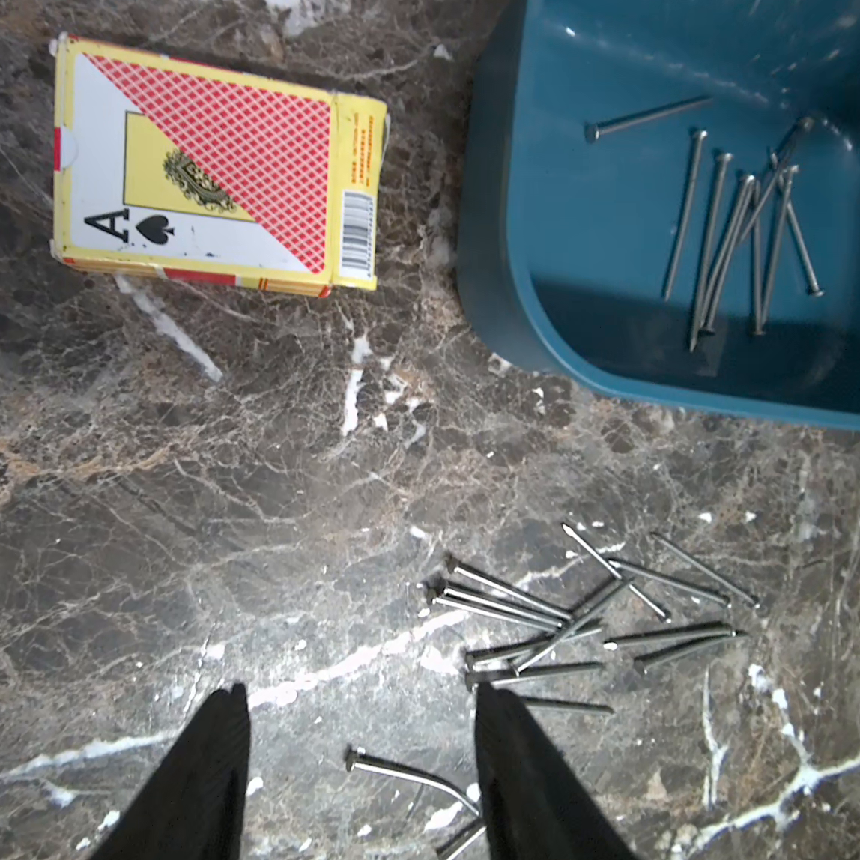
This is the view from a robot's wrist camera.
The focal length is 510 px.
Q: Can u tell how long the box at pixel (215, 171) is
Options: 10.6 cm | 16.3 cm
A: 10.6 cm
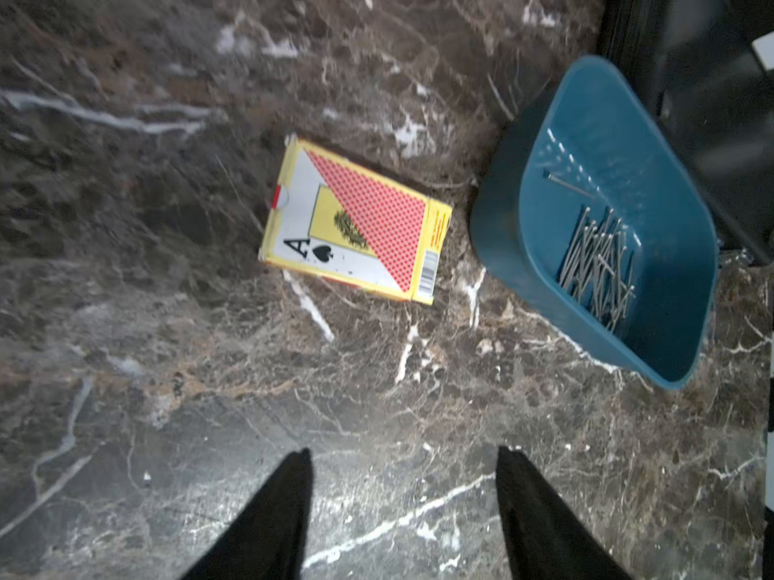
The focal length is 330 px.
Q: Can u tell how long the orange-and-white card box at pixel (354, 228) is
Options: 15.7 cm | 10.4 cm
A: 10.4 cm
